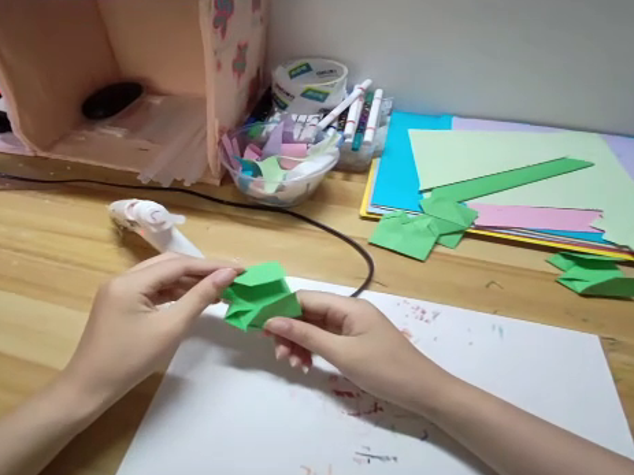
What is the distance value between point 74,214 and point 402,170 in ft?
1.12

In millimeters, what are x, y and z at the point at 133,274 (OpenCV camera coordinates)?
(-111, 30, 255)

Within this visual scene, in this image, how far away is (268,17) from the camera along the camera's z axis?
1.378ft

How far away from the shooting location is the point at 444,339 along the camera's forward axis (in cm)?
36.0

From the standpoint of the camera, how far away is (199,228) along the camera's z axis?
1.331 ft

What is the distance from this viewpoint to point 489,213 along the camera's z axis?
42.7 centimetres

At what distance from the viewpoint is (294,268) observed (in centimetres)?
38.5

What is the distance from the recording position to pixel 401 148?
0.49 meters

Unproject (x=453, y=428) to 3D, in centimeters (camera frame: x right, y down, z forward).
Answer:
(7.6, 14.3, 29.1)

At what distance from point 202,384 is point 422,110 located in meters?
0.45

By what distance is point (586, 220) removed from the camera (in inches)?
17.04

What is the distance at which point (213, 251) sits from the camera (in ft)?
1.28

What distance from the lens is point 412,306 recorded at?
0.37 metres

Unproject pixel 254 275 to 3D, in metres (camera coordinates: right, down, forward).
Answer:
(-0.043, 0.033, 0.294)

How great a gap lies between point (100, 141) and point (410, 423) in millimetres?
460

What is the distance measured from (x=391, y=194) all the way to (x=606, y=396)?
0.24 meters

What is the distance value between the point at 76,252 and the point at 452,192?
36.4 cm

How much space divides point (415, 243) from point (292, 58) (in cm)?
31.6
